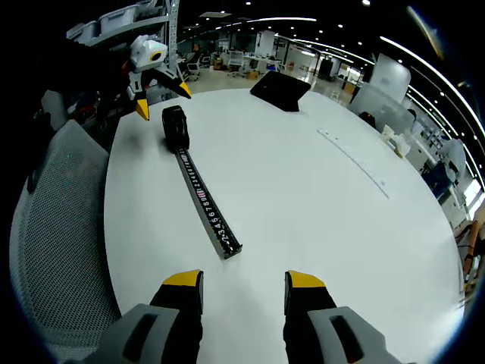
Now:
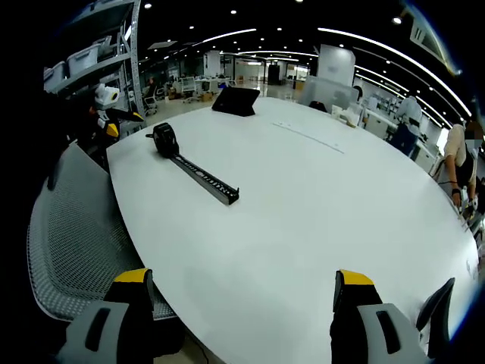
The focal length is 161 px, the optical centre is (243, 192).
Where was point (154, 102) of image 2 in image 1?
[197, 69]
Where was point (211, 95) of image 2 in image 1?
[258, 74]
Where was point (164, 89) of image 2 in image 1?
[210, 58]
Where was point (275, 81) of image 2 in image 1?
[325, 76]
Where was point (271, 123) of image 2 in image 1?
[315, 131]
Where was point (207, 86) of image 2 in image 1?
[255, 65]
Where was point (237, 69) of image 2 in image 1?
[289, 55]
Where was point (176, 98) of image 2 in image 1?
[221, 70]
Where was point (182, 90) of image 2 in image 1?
[228, 63]
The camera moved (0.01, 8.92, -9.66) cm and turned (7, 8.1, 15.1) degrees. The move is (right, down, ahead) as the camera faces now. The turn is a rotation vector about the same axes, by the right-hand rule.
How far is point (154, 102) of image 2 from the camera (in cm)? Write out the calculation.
In image 1: (197, 69)
Lens distortion: too large to triangulate
Estimated depth ≈ 324.3 cm
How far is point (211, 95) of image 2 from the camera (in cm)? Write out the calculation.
In image 1: (258, 74)
Lens distortion: too large to triangulate
Estimated depth ≈ 381.0 cm
